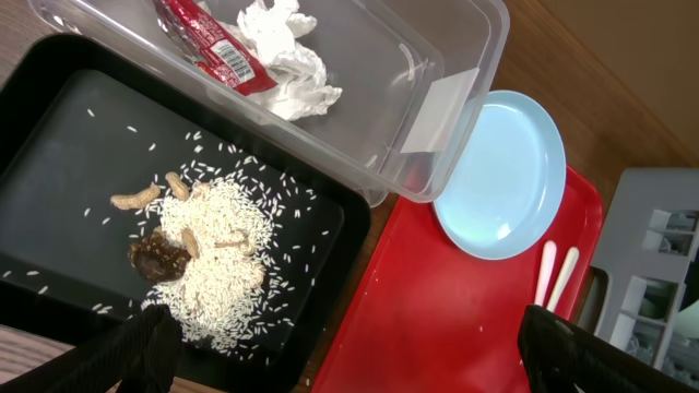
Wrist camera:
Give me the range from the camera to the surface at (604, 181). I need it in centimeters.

approx. 50.0 centimeters

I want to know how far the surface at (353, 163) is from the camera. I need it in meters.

approx. 0.244 meters

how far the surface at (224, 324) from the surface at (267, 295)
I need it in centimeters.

approx. 4.2 centimeters

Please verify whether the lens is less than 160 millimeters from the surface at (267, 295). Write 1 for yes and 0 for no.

0

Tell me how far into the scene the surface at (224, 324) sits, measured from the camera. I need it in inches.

approx. 11.9 inches

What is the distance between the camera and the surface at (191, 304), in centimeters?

approx. 29.0 centimeters

